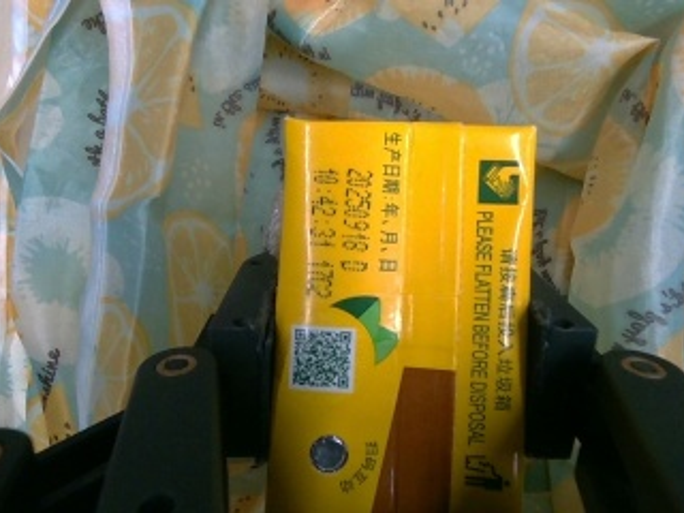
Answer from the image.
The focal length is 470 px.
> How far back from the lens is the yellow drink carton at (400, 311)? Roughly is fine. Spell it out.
eight centimetres
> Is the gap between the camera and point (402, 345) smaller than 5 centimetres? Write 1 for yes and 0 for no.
0
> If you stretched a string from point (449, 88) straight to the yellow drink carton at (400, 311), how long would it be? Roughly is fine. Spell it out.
nine centimetres
